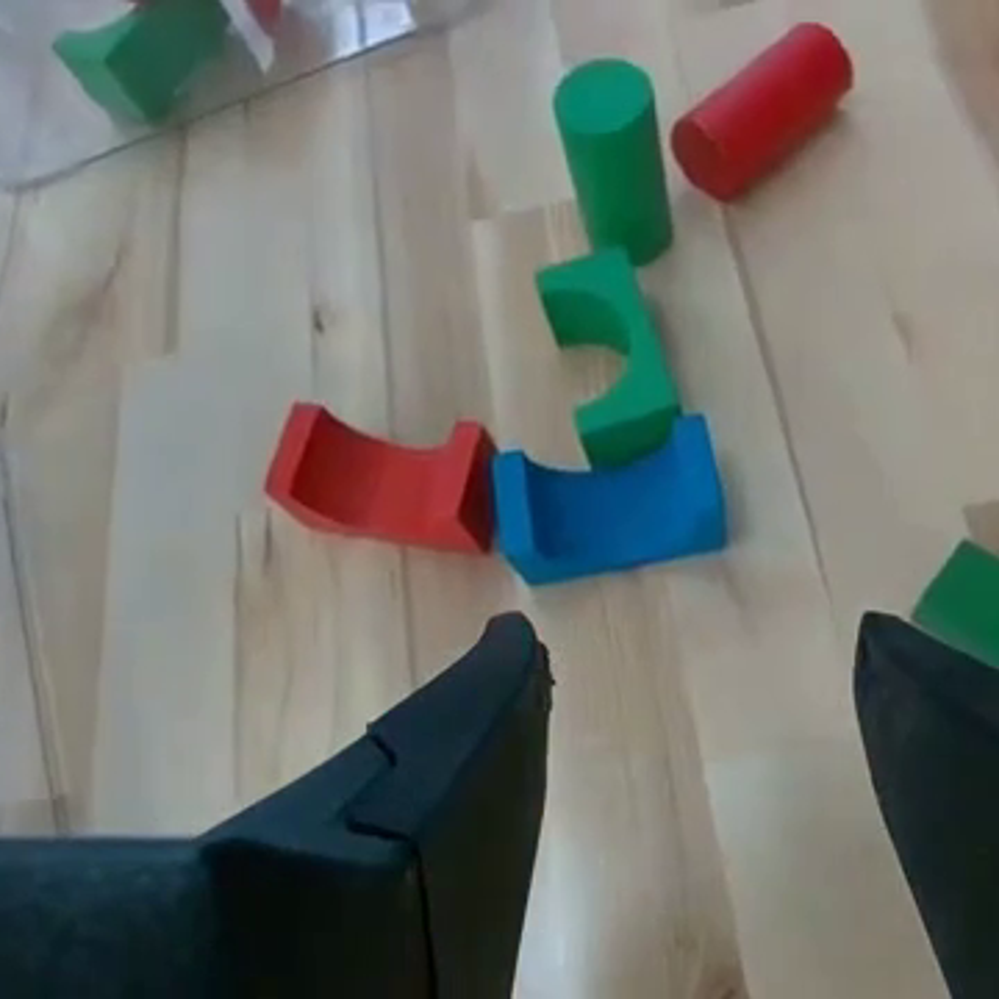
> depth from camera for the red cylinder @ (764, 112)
11.7in.
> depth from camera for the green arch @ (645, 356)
10.2in.
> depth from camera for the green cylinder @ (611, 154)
10.3in.
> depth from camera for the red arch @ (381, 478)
10.8in.
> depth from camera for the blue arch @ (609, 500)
10.3in.
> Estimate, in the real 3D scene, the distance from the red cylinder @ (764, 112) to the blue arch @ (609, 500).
That's roughly 5.6in.
